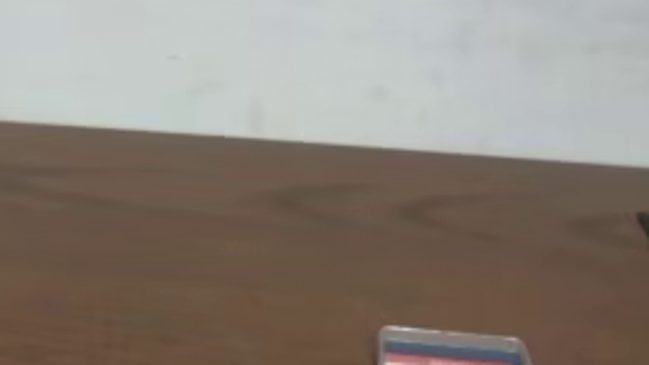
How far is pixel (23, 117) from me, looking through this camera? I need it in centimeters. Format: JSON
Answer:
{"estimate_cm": 61.8}
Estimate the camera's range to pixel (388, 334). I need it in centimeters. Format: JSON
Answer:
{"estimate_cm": 39.8}
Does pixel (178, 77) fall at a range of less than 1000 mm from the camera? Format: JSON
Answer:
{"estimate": true}
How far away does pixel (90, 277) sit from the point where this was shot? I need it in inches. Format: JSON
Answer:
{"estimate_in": 17.2}
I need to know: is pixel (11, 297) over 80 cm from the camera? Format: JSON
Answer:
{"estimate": false}
